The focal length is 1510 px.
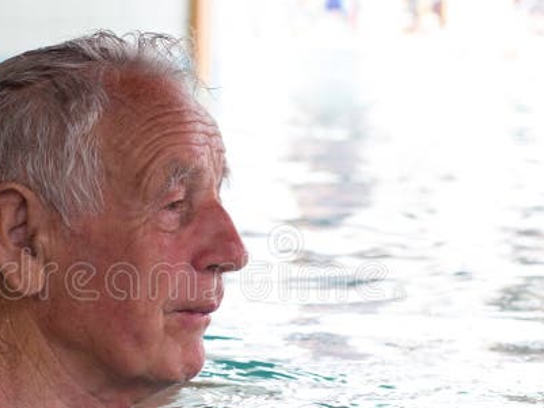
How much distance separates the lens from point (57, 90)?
2396 mm

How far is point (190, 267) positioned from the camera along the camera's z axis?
246 cm

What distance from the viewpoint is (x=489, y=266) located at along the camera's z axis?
18.6 ft

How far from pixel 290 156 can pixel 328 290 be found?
493cm

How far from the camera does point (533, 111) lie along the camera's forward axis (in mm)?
14427

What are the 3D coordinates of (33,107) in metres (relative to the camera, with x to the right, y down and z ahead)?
(-0.38, -0.15, 2.37)

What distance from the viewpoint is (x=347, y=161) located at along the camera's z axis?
31.9ft

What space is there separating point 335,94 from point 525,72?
5303 mm

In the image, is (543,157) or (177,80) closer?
(177,80)

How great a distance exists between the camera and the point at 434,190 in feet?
27.0

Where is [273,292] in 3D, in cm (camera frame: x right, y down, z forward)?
(0, 30, 513)

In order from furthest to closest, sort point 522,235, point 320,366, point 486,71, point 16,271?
point 486,71 → point 522,235 → point 320,366 → point 16,271

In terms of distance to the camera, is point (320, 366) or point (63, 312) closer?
point (63, 312)

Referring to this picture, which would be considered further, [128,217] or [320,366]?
[320,366]

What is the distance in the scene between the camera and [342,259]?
5.82m

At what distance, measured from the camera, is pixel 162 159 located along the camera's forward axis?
2462 millimetres

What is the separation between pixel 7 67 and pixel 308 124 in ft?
34.1

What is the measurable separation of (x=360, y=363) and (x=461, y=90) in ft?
44.8

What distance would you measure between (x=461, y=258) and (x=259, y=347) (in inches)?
76.4

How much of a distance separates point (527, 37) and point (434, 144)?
1712 centimetres

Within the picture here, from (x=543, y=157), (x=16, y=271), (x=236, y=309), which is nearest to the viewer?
(x=16, y=271)

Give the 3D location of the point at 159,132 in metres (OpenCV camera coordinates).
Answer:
(-0.18, -0.12, 2.47)

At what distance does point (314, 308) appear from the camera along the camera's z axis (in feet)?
15.6
